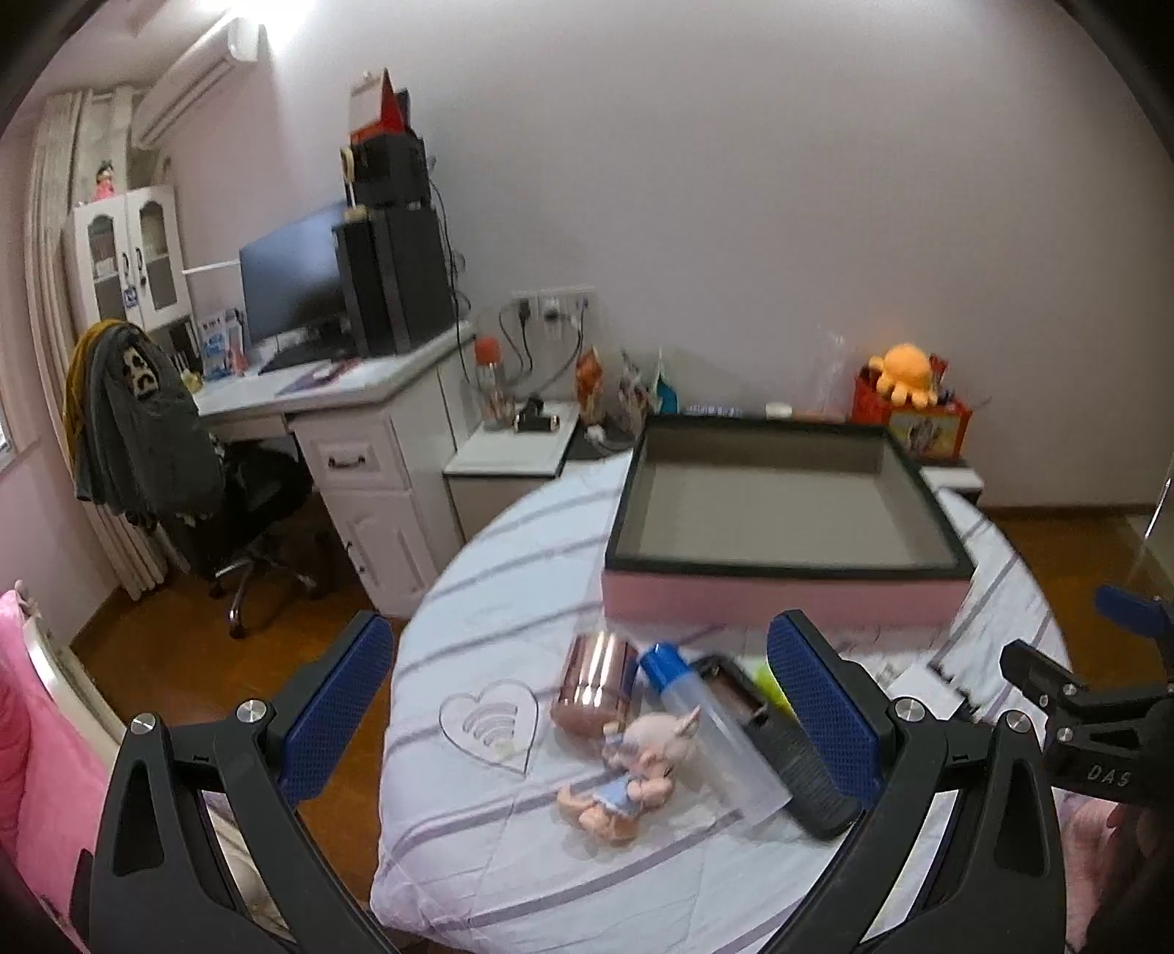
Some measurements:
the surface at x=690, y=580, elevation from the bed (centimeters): 4
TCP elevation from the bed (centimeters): 15
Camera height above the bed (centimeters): 25
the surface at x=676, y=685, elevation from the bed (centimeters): 3
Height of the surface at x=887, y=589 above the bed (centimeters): 4
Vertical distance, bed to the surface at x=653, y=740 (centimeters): 4
